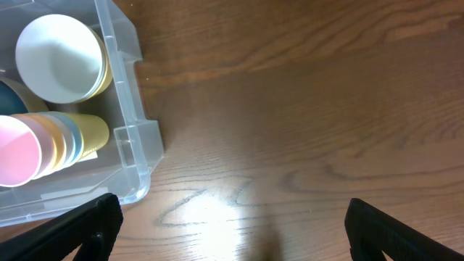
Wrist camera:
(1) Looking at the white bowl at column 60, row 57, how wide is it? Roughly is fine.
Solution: About 113 millimeters.
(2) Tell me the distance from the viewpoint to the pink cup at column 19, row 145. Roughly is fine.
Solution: Estimated at 242 millimeters.
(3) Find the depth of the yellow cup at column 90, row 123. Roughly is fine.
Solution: Depth: 345 millimeters.
